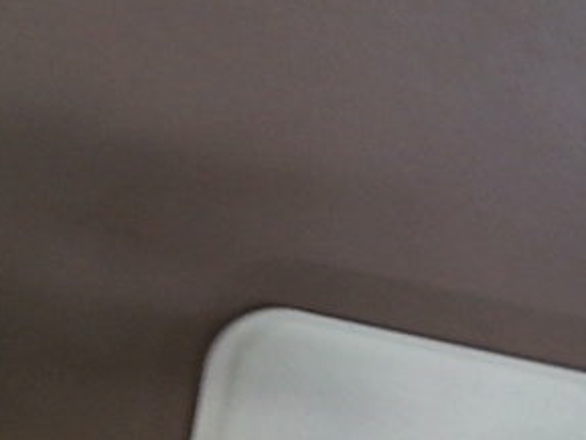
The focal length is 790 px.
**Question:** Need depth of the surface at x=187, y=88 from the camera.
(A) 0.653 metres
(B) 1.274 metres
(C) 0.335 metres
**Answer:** C

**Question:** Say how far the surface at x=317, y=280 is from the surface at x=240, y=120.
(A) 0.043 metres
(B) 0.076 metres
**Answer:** B

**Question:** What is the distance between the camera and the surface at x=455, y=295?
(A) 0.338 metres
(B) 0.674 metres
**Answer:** A

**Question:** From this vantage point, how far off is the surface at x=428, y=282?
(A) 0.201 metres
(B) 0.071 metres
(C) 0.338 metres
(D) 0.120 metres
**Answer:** C

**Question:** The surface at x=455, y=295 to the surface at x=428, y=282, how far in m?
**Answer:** 0.013 metres.

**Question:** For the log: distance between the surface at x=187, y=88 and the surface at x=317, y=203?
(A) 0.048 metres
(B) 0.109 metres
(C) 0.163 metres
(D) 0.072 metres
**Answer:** D

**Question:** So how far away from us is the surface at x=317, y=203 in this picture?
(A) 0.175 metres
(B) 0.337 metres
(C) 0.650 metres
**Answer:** B

